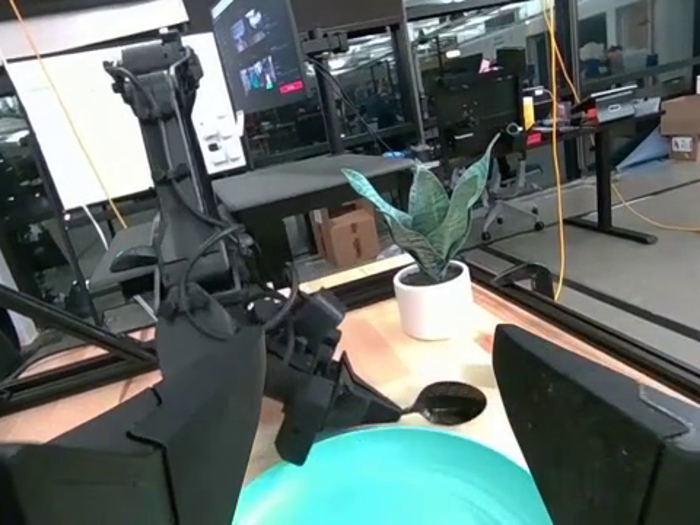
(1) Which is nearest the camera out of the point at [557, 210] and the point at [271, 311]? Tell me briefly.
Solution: The point at [271, 311] is closer to the camera.
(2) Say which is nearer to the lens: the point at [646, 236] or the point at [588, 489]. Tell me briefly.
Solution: It's the point at [588, 489].
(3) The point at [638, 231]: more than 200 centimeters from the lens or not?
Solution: Yes
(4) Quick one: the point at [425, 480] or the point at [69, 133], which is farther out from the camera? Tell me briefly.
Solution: the point at [69, 133]
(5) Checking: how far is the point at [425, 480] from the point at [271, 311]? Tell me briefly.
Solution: About 17 centimeters apart.
